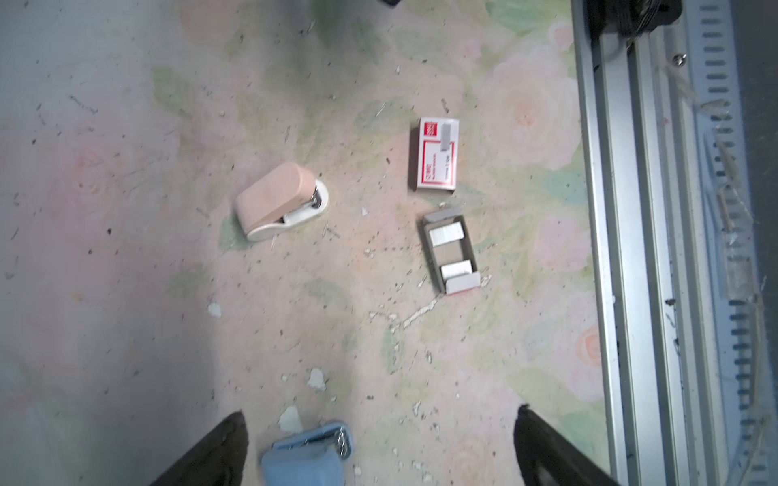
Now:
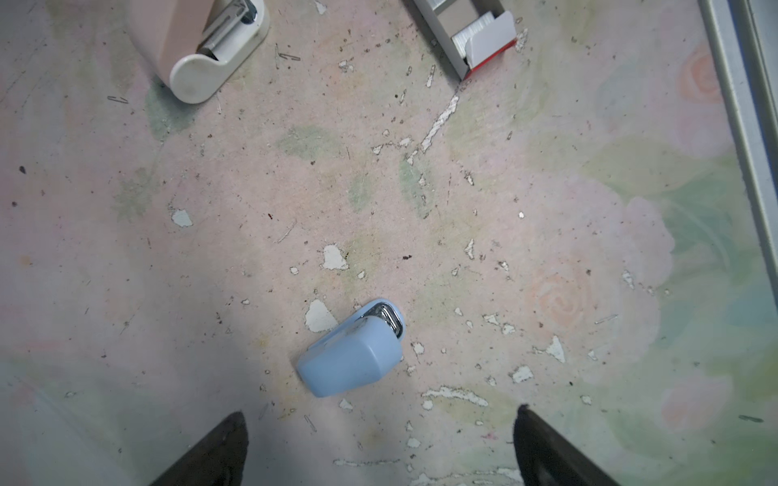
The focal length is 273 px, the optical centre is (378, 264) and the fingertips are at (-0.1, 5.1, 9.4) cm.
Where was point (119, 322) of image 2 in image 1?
[131, 369]
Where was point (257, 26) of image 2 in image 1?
[319, 211]
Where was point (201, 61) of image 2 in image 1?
[275, 227]
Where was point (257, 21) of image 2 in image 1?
[320, 208]
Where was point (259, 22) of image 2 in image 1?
[321, 210]
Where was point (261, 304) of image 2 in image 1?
[249, 394]
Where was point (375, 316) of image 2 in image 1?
[333, 444]
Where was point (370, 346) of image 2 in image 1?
[322, 476]
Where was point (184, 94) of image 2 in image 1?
[253, 238]
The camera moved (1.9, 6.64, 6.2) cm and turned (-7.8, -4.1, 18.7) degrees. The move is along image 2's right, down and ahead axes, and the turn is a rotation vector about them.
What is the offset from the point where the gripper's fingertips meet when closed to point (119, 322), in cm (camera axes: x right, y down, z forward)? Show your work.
Match in image 1: (131, 369)
Lens distortion: small
Without the rotation = (131, 369) rotated by (7.8, 4.1, -18.7) degrees = (211, 386)
Parallax in x = 211 - 119 = 92 px
Pixels from centre = 211 - 378 = -167 px
Depth = (focal length · move right - pixels from centre · move ahead) / parallax = (273 · 1.9 - (-167) · 6.2) / 92 = (518.7 - (-1035.4)) / 92 = 1554.1 / 92 = 16.9 cm
Right of the camera ≈ -16.1 cm
Down from the camera ≈ 3.3 cm
From the fingertips = (right, down, depth) - fingertips = (-16.1, 3.3, 16.9) - (-0.1, 5.1, 9.4) = (-16.0, -1.8, 7.5) cm
Between the fingers? no
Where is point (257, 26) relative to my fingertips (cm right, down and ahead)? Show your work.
Match in image 1: (319, 211)
Lens distortion: small
Without the rotation = (319, 211) rotated by (7.8, 4.1, -18.7) degrees = (317, 192)
Parallax in y = 192 - 26 = 166 px
Pixels from centre = 192 - 264 = -72 px
Depth = (focal length · move down - pixels from centre · move ahead) / parallax = (273 · 6.64 - (-72) · 6.2) / 166 = (1812.72 - (-446.4)) / 166 = 2259.12 / 166 = 13.6 cm
Right of the camera ≈ -6.0 cm
Down from the camera ≈ -11.1 cm
From the fingertips = (right, down, depth) - fingertips = (-6.0, -11.1, 13.6) - (-0.1, 5.1, 9.4) = (-5.9, -16.2, 4.2) cm
Between the fingers? no
